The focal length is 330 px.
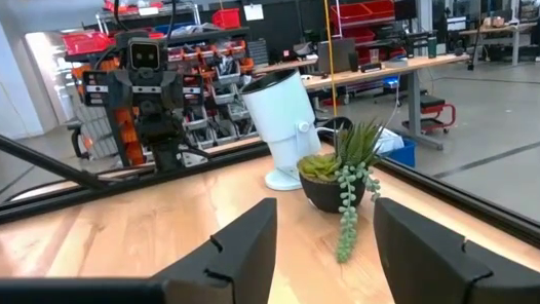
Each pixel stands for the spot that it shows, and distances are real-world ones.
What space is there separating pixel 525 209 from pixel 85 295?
90.51 inches

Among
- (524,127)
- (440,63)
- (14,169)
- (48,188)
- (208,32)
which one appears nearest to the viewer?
(48,188)

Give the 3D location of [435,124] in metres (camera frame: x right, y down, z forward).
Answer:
(1.643, -0.269, 3.182)

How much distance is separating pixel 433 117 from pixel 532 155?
3.420 feet

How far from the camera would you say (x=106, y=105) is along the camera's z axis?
0.544 m

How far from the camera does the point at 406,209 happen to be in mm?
93

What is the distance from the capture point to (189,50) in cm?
222.9

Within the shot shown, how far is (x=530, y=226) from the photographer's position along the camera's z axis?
1.127ft

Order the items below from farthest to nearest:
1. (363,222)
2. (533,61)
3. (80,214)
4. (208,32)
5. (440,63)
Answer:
(533,61), (440,63), (208,32), (80,214), (363,222)

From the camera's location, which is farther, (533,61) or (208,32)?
(533,61)

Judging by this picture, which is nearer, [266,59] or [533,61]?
[266,59]

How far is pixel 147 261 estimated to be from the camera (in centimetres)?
44.5

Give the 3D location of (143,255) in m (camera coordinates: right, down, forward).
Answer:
(-0.171, 0.140, 0.460)

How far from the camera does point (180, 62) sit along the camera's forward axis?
2.242 metres

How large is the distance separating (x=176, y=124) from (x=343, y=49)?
229.9 cm

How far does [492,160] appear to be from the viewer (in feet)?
7.965

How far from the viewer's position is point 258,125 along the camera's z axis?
0.567m

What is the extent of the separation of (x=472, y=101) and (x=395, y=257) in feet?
15.644

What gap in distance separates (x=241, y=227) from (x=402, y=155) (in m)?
2.602

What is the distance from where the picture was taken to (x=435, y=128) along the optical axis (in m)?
3.208

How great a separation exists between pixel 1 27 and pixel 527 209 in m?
6.308

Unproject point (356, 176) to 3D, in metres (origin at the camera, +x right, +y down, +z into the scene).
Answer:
(0.117, 0.033, 0.441)
